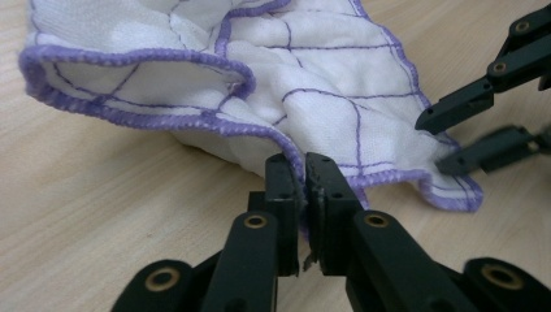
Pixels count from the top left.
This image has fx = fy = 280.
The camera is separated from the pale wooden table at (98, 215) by 115 millimetres.
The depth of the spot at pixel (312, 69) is 169 millimetres.
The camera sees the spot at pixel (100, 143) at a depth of 131 millimetres.
